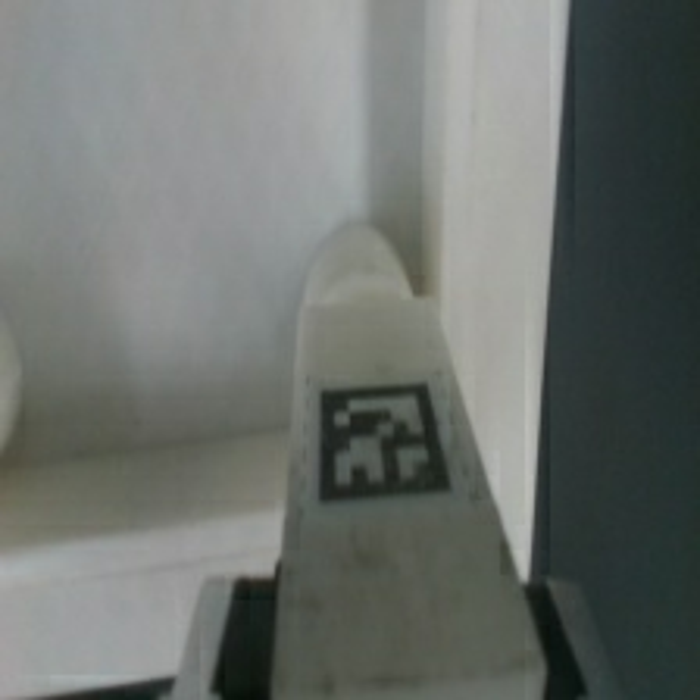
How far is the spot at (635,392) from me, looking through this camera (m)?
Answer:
0.162 m
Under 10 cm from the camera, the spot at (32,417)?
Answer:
No
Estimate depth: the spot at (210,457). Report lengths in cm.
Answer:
14.4 cm
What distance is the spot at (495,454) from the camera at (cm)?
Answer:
13.0 cm
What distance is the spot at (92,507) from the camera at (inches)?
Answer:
5.3 in
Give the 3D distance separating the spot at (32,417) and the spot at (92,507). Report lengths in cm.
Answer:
2.8 cm
